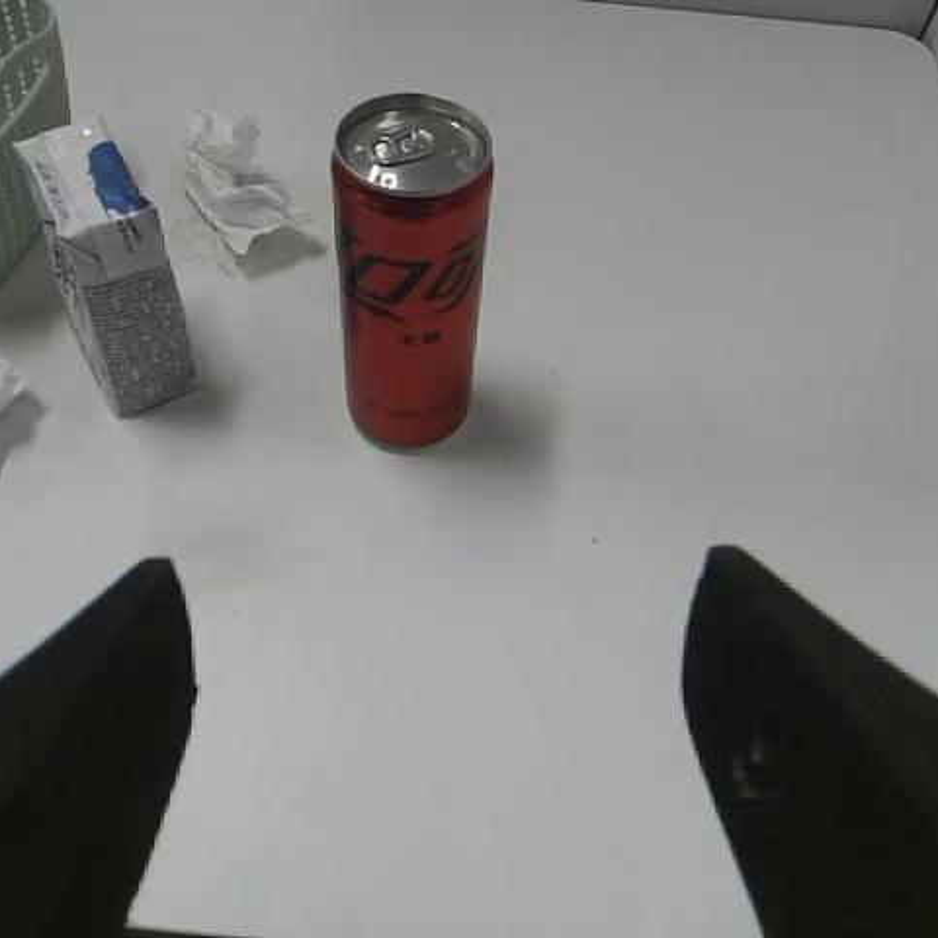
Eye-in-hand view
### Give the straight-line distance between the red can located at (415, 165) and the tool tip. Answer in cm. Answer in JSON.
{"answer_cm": 22.2}

